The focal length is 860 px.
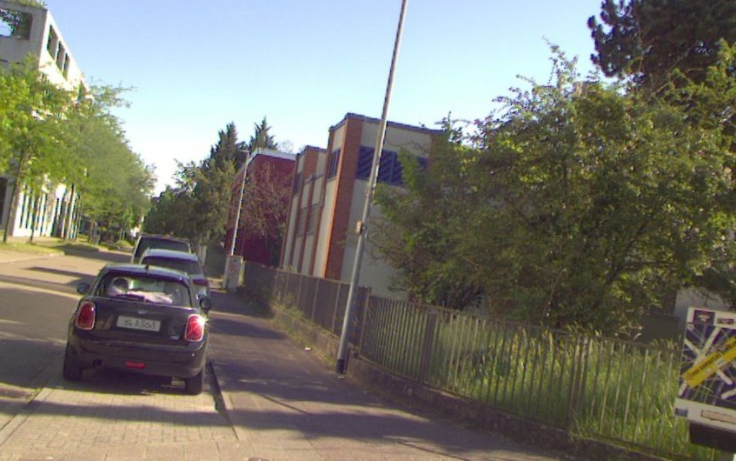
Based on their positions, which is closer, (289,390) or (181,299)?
(181,299)

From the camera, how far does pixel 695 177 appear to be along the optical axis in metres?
13.5

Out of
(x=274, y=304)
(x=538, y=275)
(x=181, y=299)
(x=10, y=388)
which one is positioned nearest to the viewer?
(x=10, y=388)

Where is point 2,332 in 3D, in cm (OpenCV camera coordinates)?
(-589, 157, 1334)

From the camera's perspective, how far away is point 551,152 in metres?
13.3

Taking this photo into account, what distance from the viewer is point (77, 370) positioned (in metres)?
9.84

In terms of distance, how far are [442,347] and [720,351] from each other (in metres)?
4.90

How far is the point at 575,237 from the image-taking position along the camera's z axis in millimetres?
12811

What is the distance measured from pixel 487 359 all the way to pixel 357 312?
4.48 meters

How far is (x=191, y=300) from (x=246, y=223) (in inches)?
1836

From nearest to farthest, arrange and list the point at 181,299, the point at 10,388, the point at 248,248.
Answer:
the point at 10,388, the point at 181,299, the point at 248,248

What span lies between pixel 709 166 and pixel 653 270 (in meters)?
2.15

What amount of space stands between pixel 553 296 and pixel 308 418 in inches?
283

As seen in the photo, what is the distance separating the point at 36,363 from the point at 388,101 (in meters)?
6.98

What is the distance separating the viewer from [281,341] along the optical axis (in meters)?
18.6

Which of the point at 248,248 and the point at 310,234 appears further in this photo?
the point at 248,248

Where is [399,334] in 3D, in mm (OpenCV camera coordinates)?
(447, 1459, 12437)

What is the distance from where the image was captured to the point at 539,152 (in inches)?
644

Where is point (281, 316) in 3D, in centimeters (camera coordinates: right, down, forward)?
(-234, 223, 2302)

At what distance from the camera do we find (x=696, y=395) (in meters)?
8.18

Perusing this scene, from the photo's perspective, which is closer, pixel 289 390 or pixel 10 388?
pixel 10 388

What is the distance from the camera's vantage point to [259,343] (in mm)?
17442

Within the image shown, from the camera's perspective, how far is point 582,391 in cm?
1016
